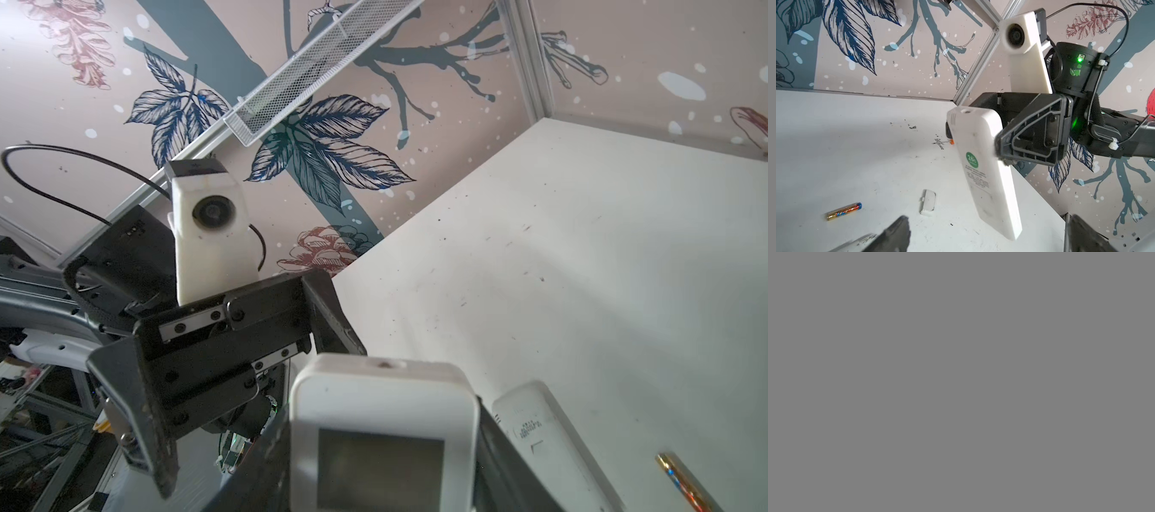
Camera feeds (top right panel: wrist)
Determine the axial distance between the fingertips and the small cover at (928, 206).

about 0.183 m

I want to know how far the white remote at (984, 171) is from the camera.

about 0.137 m

What side-to-side motion aligns the claw with the small cover at (928, 206)?

0.121 m left

